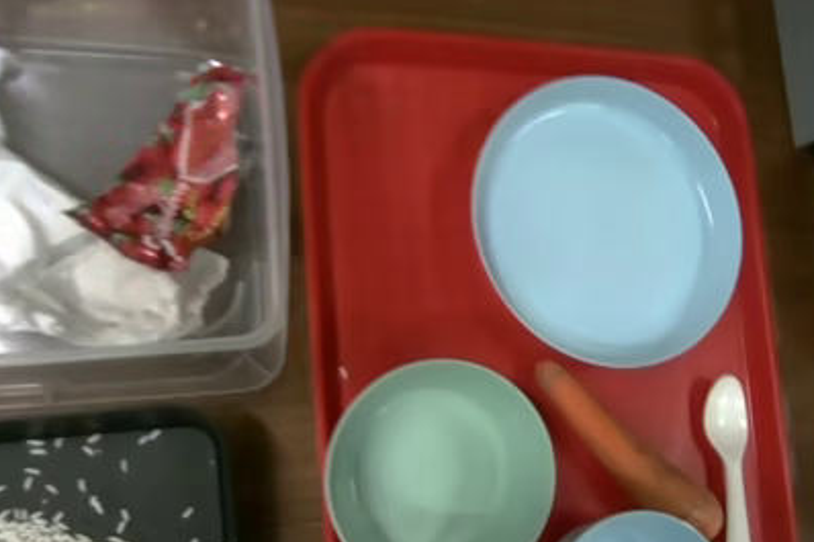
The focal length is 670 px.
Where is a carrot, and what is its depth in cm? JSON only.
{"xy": [659, 487], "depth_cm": 39.0}
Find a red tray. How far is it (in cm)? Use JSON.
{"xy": [410, 93], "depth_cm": 40.3}
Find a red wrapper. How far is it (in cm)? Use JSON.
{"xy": [160, 215], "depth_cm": 32.3}
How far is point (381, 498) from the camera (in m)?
0.37
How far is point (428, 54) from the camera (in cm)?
40.3
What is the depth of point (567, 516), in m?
0.40
